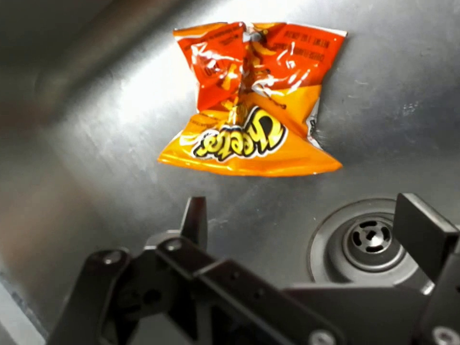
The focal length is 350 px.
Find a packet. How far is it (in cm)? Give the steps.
Location: (260, 63)
Opposite edges: (249, 175), (254, 23)
Size in pixels = √((254 − 249)² + (175 − 23)²) = 152 px
Real size ≈ 10.6 cm
Depth = focal length × real size / size in pixels = 350 × 10.6 / 152 = 24.4 cm
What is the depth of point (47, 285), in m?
0.23
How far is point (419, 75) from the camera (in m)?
0.24
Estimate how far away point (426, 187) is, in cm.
26.3
